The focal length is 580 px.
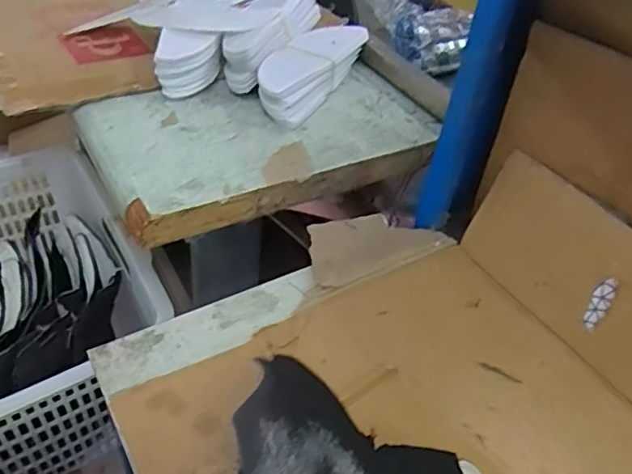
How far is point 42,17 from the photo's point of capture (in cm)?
89.5

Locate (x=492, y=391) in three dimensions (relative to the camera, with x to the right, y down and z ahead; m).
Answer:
(0.158, 0.138, 0.517)

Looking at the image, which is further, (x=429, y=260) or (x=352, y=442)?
(x=429, y=260)

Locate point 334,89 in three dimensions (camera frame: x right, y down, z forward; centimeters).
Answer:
(2.5, -20.1, 78.7)

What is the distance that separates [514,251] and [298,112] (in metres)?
0.301

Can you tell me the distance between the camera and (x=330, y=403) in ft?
1.290

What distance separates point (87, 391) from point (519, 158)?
52.3cm

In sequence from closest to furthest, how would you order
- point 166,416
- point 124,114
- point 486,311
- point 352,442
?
point 352,442
point 166,416
point 486,311
point 124,114

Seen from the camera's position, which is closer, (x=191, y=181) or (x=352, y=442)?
(x=352, y=442)

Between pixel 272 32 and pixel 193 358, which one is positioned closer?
pixel 193 358

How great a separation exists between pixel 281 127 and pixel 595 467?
0.480 meters

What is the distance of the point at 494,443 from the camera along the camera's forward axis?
1.565 ft

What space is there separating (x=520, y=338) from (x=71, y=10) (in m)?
0.819

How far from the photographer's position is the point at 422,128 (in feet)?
2.458

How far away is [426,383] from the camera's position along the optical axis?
1.670 feet

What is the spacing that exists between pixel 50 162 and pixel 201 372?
21.08 inches

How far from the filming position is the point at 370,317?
0.563m

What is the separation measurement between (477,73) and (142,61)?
457 mm

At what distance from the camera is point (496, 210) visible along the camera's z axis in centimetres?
60.9

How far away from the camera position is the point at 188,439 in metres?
0.455

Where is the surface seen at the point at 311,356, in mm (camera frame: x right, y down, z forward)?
(-4, 108, 523)

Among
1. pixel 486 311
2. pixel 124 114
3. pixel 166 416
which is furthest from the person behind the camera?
pixel 124 114

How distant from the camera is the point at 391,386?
1.630 feet
